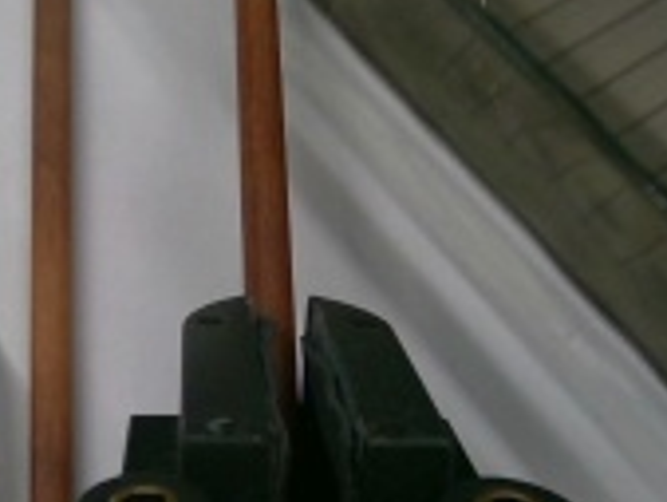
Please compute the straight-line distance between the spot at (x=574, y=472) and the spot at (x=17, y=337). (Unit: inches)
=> 4 in.
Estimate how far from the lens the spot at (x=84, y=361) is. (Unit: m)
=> 0.14 m.
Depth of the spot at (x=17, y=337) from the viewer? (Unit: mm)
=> 141 mm.
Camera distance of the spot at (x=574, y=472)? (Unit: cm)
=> 15 cm.
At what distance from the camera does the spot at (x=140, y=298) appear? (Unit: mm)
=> 149 mm.
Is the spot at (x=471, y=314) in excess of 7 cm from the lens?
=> Yes.
